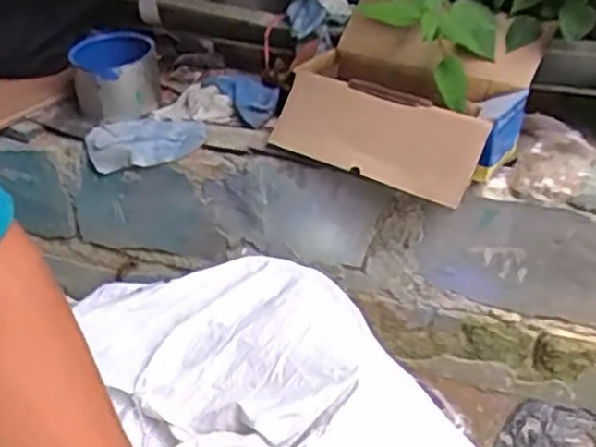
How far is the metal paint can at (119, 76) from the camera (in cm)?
133.2
